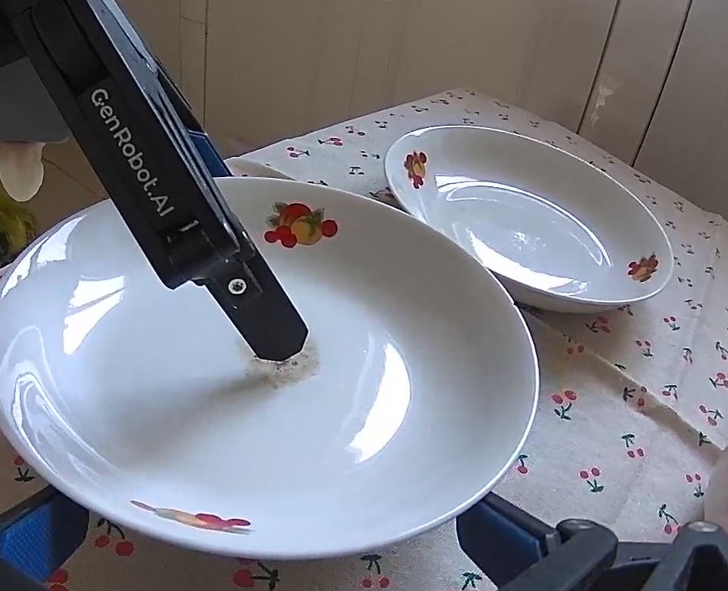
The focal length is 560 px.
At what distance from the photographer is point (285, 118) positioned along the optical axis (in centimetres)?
104.3

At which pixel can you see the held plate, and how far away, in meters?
(216, 409), 0.150 meters

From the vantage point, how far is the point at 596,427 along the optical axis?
237 mm

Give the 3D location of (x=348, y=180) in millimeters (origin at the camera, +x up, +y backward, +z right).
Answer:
(74, -364, -9)

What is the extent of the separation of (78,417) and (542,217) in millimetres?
322

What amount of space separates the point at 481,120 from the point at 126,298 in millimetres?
396

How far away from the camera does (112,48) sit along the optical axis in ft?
0.371

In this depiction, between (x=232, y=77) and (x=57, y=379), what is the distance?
3.475ft

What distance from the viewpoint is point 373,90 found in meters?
0.900

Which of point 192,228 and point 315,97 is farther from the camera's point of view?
point 315,97

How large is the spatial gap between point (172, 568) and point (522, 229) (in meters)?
0.285

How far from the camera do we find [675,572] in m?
0.069

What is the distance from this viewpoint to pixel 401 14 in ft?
2.630

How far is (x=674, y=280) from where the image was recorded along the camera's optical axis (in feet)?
1.152

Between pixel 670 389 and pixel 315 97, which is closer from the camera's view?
pixel 670 389

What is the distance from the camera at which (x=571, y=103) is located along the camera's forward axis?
2.343 feet

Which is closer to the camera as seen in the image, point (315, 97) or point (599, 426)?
point (599, 426)

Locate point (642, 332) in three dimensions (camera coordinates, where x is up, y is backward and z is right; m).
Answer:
(-0.017, -0.299, 0.160)
